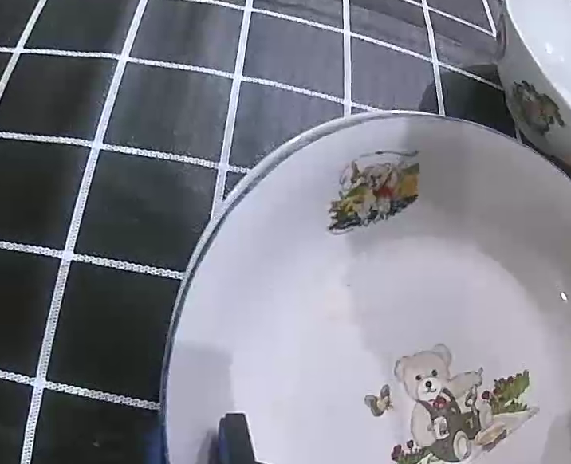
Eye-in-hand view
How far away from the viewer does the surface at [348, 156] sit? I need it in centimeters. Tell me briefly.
Roughly 15.1 cm.

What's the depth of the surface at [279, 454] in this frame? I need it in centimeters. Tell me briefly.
13.1 cm, roughly.

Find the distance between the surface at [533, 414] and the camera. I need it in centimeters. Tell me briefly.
It's about 16.5 cm away.

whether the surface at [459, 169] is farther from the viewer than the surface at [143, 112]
No.

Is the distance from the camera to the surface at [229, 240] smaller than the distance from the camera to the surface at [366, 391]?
Yes.

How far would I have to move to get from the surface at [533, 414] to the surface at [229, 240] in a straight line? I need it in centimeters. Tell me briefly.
Estimated: 13.7 cm.

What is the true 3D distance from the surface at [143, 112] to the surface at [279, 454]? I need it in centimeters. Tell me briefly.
~14.1 cm

